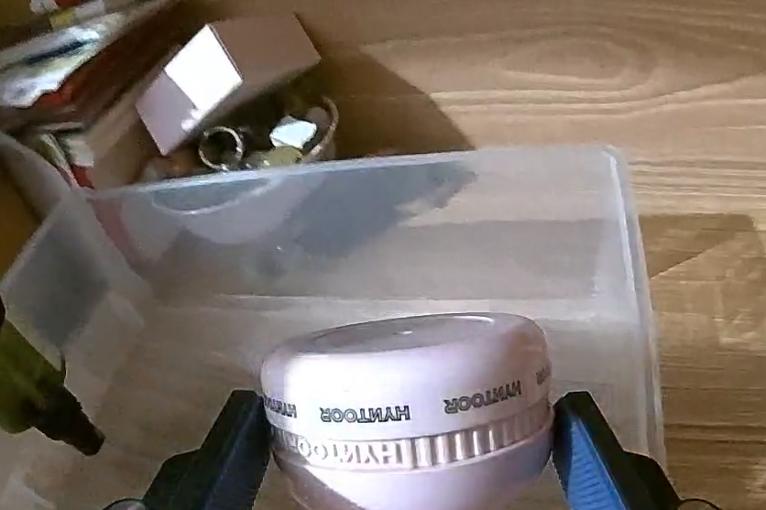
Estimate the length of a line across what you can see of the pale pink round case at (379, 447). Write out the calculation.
Actual span ≈ 5.4 cm
Edges: (278, 465), (554, 416)
Span in the image = √((554 - 278)² + (465 - 416)²) = 280 px
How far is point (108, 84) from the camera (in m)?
0.248
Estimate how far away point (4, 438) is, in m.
0.197
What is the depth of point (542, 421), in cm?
10.5
